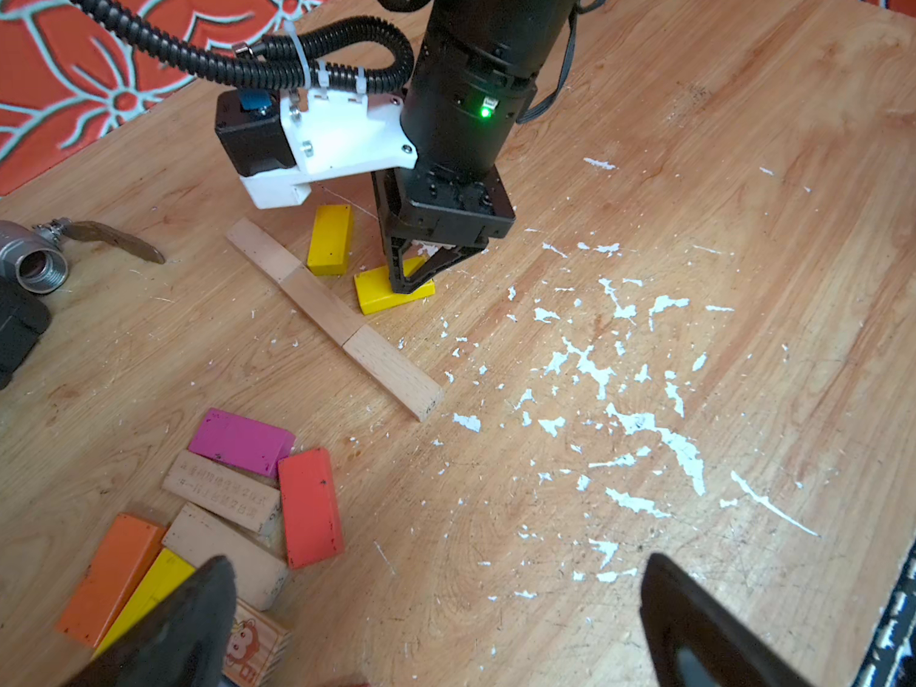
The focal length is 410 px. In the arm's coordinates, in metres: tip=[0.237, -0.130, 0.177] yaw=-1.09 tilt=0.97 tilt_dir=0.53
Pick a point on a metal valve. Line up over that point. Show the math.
Metal valve: at (17, 256)
Going straight down, the gripper lands at: (459, 577)
Offset right in the image: about -0.332 m
Offset up in the image: about 0.205 m
Image right, in the arm's axes = (cos(yaw), sin(yaw)) = (cos(-1.09), sin(-1.09)) = (0.462, -0.887)
Image up, in the arm's axes = (-sin(yaw), cos(yaw)) = (0.887, 0.462)
Move = offset right * image right + offset up * image up = -0.332 * (0.462, -0.887) + 0.205 * (0.887, 0.462) = (0.028, 0.389) m
Target = tip + move = (0.237, -0.130) + (0.028, 0.389) = (0.265, 0.259) m
Length of the move = sqrt(0.028^2 + 0.389^2) = 0.390 m
Already lined up (within 0.02 m)? 0.390 >= 0.02, so no
